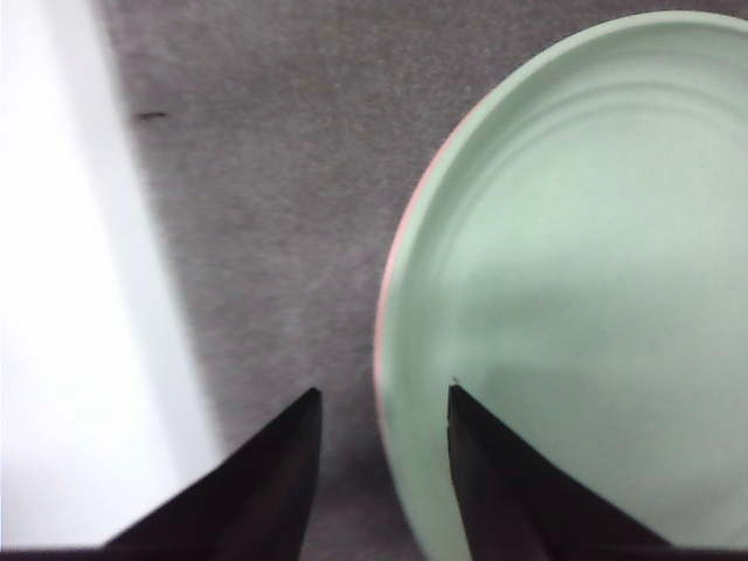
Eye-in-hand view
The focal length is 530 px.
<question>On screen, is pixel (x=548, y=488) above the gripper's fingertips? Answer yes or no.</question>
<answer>No.</answer>
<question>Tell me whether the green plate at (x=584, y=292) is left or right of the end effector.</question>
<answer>Right.</answer>
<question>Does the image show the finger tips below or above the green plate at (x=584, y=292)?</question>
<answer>Below.</answer>
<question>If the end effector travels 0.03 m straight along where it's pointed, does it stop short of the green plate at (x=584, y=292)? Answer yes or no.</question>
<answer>yes</answer>
